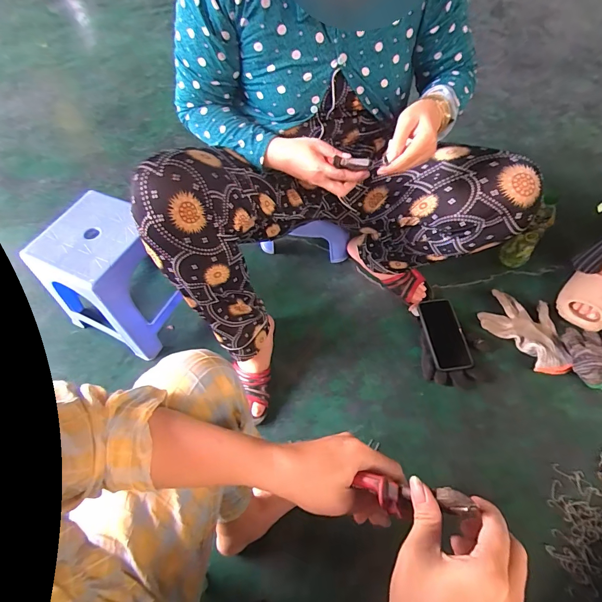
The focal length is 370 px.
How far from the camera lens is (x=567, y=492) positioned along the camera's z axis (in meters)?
0.683

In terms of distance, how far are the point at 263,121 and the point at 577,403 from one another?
2.765ft

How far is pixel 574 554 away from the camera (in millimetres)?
635

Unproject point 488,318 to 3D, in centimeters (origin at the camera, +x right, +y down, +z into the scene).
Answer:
(43.8, 4.1, 86.3)

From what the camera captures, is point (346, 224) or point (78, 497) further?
point (346, 224)

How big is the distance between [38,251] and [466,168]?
81.1 centimetres

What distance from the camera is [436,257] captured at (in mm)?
766

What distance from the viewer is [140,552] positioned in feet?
1.315

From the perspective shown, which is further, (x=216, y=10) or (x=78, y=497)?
(x=216, y=10)

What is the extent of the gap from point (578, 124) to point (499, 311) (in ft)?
3.054

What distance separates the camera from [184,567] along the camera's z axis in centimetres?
42.8

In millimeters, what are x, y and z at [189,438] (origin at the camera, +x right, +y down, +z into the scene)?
(-107, 132, 354)

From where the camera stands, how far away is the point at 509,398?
0.784 metres

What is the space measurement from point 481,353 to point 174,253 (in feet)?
2.259

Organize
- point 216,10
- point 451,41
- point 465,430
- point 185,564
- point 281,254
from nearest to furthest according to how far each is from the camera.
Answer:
point 185,564, point 216,10, point 451,41, point 465,430, point 281,254

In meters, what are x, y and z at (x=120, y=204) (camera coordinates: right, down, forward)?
(-0.388, -0.206, 0.793)

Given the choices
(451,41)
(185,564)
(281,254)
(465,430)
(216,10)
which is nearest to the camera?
(185,564)

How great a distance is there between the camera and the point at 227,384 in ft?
1.467

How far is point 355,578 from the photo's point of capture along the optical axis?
61.9cm

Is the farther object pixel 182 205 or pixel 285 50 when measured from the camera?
pixel 285 50

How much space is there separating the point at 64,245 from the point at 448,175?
741 mm

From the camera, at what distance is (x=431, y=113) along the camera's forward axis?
53.4 cm

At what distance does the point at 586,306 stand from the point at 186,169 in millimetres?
890
